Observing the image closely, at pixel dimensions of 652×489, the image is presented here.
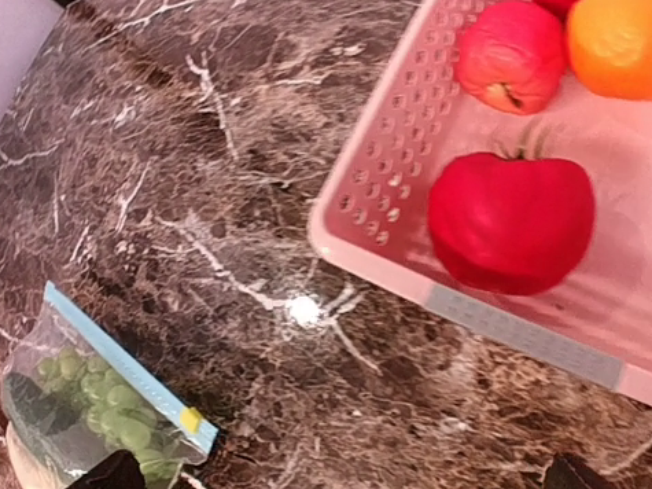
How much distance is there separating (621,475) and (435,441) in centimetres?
10.2

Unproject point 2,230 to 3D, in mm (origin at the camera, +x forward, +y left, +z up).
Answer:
(518, 426, 20)

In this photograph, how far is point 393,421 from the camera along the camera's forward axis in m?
0.246

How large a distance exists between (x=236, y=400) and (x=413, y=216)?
0.162 m

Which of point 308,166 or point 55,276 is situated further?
point 55,276

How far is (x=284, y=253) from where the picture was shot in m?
0.313

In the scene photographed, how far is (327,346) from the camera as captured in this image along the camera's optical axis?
10.94 inches

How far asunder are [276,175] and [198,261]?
8.7 centimetres

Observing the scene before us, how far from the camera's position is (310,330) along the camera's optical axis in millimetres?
286

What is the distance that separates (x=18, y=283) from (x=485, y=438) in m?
0.496

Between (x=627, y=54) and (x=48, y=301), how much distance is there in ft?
1.432

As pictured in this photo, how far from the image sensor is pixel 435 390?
0.795 ft

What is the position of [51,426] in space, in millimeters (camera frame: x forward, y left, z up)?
(261, 184, -120)

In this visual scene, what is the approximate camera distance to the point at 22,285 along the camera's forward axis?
452 millimetres

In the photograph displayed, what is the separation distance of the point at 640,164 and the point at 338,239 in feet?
0.593

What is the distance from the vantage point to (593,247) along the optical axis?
0.738 feet

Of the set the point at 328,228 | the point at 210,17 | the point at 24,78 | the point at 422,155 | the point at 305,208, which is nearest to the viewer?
the point at 328,228

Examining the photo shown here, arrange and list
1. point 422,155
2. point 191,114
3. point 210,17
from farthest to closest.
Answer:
point 210,17 → point 191,114 → point 422,155

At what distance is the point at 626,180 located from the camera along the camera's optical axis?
226 millimetres

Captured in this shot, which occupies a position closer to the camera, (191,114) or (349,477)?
(349,477)

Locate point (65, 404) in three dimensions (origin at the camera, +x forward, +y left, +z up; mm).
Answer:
(273, 177, -107)

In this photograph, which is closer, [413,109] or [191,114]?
[413,109]

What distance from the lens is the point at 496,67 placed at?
22.9 centimetres
